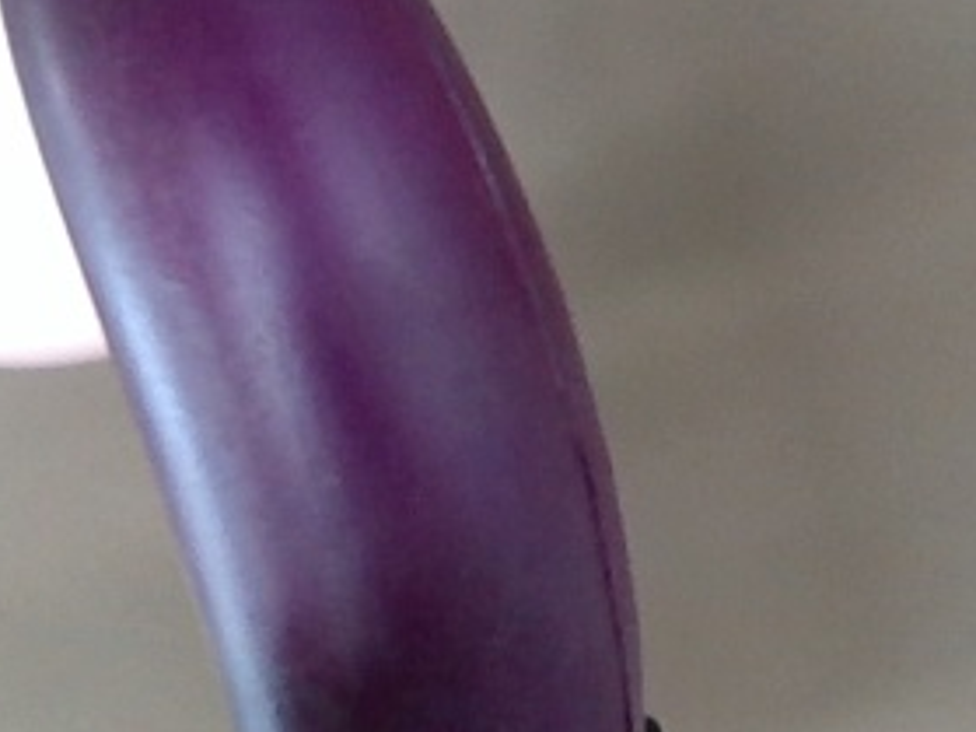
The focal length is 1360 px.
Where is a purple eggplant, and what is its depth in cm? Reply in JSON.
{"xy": [320, 278], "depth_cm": 10.1}
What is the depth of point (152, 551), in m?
0.404
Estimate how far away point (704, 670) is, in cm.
41.4
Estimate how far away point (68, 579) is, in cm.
40.9
